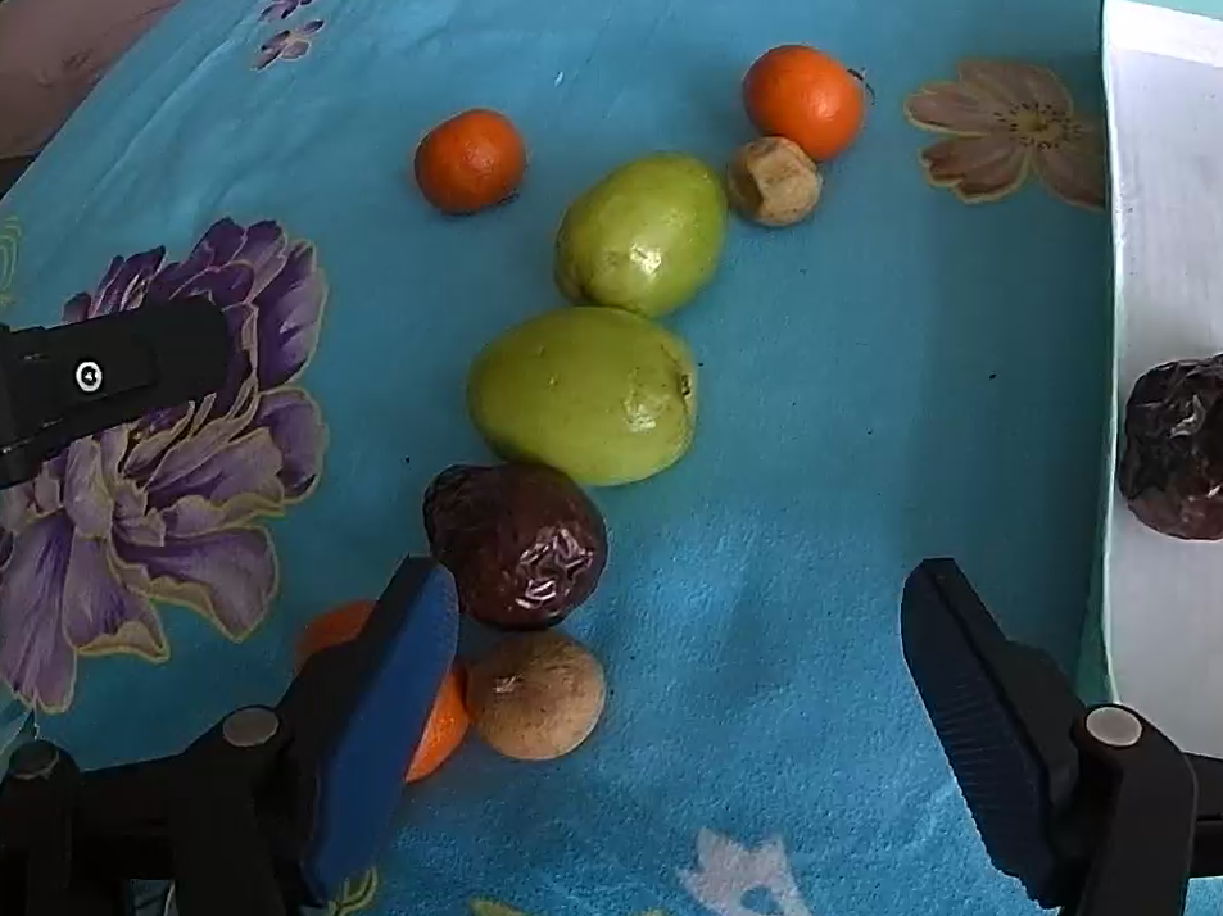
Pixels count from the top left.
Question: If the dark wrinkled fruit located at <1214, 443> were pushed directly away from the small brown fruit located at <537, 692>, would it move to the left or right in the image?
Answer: Right.

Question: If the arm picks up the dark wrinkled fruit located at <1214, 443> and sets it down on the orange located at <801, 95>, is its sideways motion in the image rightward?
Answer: No.

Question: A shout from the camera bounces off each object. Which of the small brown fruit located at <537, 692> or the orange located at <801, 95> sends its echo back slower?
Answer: The orange.

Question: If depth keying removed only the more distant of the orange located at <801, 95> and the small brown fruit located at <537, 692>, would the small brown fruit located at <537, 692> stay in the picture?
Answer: Yes.

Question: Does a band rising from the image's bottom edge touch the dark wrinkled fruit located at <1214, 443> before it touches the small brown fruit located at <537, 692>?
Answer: No.

